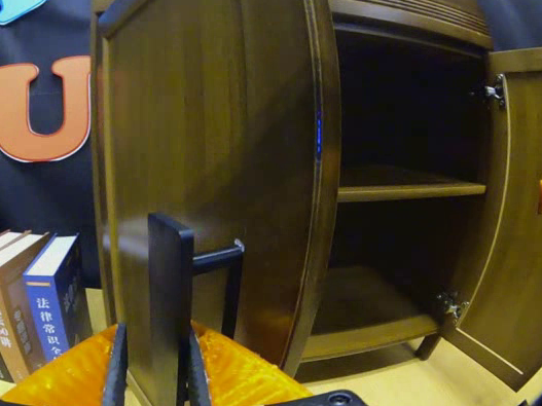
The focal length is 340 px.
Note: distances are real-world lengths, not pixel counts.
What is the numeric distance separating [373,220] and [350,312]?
259mm

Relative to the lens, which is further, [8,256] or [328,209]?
[8,256]

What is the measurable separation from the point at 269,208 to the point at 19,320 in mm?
391

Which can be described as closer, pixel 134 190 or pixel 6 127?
pixel 134 190

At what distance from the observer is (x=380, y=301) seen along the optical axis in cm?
58.4

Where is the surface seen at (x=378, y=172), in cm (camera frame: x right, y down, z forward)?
(18.0, -5.2, 52.1)

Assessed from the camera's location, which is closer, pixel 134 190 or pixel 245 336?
pixel 245 336

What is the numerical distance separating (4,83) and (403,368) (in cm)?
111.8

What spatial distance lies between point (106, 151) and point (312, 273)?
243 mm

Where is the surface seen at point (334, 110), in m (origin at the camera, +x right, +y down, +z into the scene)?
(0.026, -0.038, 0.120)

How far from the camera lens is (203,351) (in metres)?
0.12

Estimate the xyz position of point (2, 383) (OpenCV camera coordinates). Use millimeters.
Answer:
(-371, 342, 309)

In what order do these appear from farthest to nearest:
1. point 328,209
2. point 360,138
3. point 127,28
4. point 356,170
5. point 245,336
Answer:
1. point 360,138
2. point 356,170
3. point 127,28
4. point 245,336
5. point 328,209

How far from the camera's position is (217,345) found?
0.12m

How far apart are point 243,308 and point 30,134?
0.74m

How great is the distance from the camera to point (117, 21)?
22.1cm

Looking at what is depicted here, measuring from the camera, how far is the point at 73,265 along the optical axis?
0.38 m

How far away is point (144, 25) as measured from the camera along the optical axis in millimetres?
198

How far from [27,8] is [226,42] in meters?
0.83

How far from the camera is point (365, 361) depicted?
0.55 metres

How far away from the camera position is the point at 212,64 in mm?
153

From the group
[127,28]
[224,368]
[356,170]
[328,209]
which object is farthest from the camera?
[356,170]

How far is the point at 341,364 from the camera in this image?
53.8 centimetres
